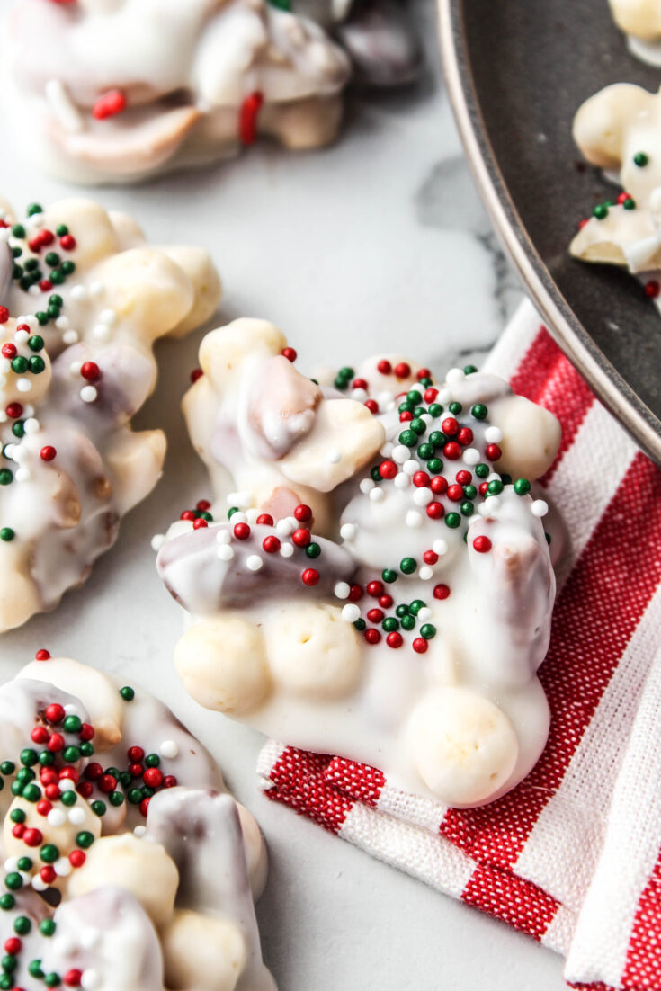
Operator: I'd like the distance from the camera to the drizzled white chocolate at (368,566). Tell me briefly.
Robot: I'd estimate 195 mm.
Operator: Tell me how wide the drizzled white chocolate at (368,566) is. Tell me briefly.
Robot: Probably around 48 mm.
